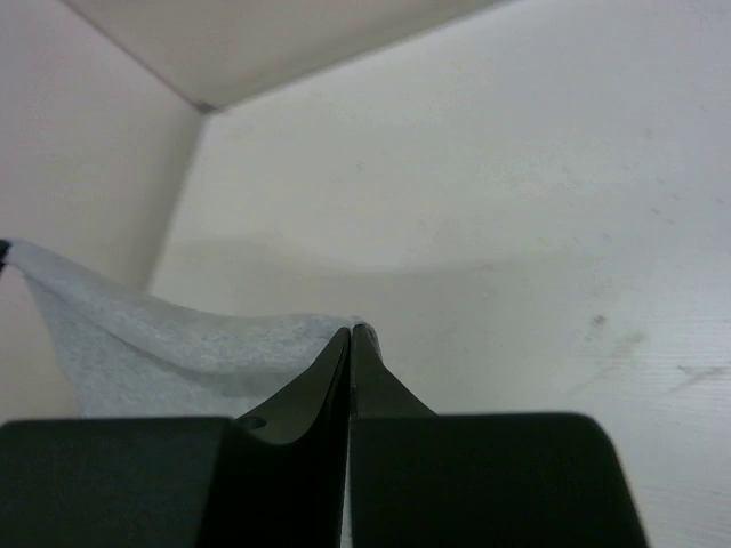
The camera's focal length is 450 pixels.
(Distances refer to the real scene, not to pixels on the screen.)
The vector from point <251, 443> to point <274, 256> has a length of 0.62 meters.
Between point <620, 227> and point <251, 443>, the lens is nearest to point <251, 443>.
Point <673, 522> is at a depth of 0.31 meters.
